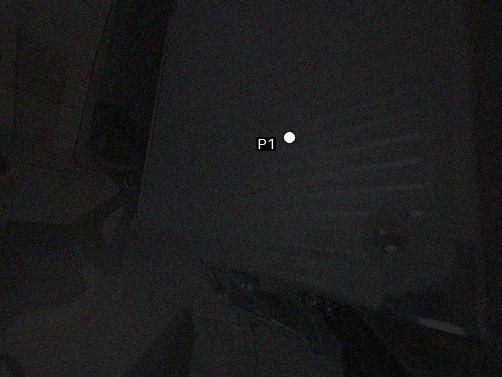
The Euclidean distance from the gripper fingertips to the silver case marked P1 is 7.2 centimeters.
